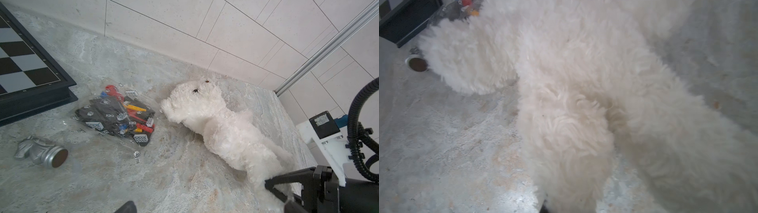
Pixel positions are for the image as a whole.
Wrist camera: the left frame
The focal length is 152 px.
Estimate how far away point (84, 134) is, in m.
0.245
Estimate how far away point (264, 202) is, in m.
0.271
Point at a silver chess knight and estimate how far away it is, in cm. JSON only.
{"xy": [38, 150], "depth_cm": 19.1}
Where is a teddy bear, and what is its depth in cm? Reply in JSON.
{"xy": [223, 127], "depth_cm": 29.5}
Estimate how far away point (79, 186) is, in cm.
21.0
